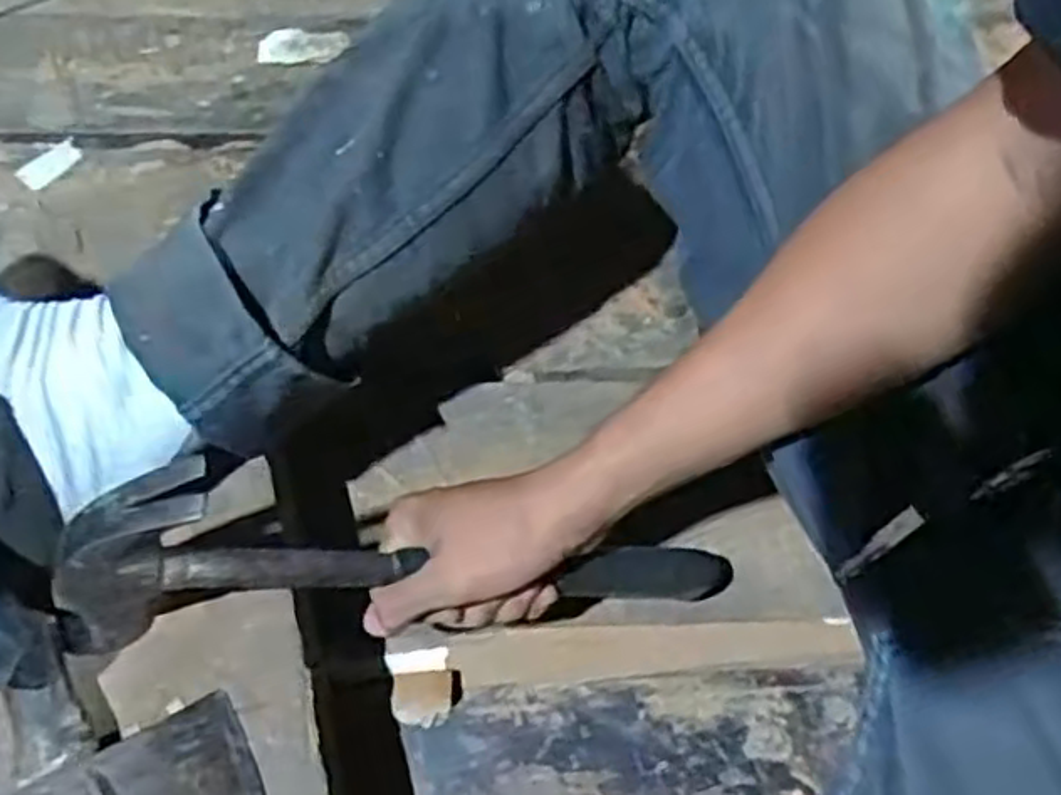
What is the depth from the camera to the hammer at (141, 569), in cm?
48.1
